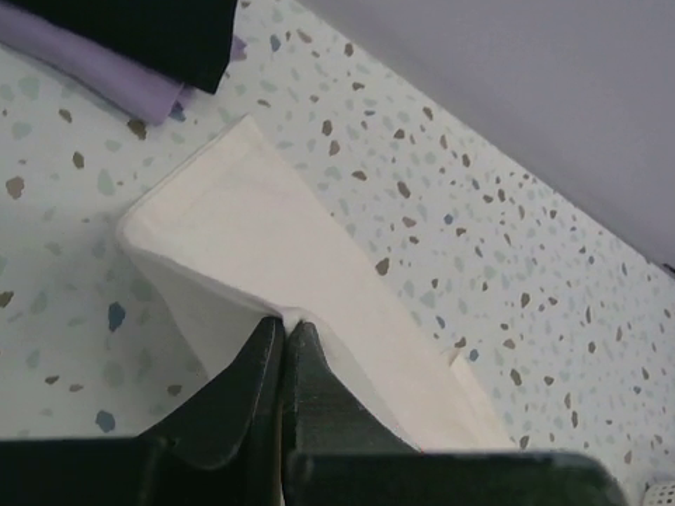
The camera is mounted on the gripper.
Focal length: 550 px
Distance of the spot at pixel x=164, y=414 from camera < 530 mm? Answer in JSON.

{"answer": true}

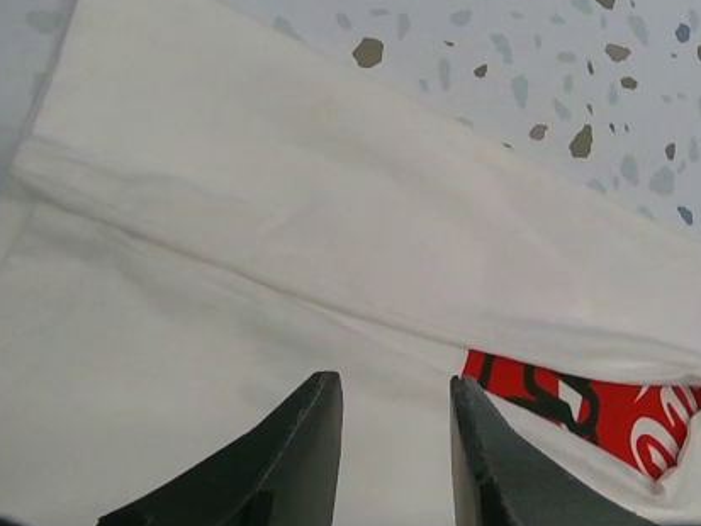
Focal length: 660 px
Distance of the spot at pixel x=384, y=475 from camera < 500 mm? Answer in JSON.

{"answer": true}

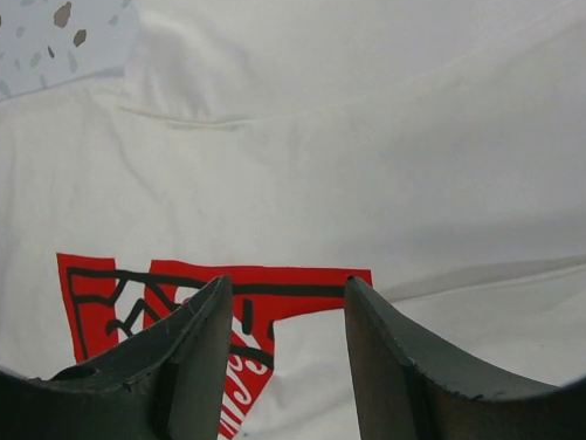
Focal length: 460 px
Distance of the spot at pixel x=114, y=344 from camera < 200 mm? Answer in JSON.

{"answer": false}

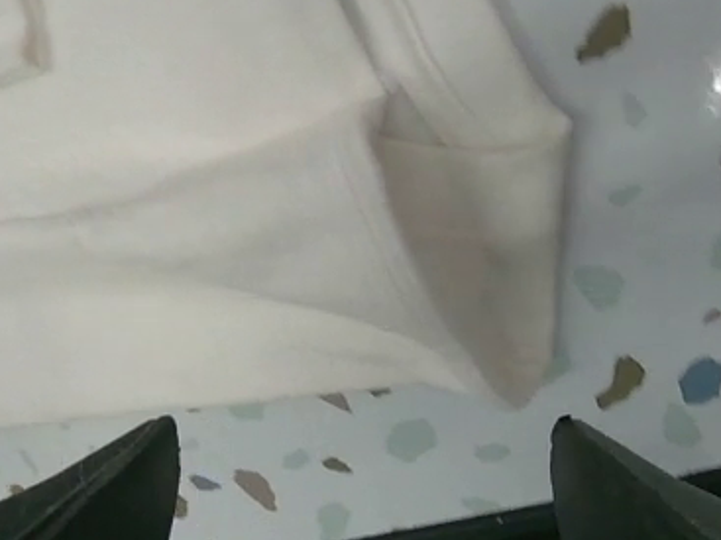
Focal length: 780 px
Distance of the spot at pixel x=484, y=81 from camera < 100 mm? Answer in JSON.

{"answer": false}

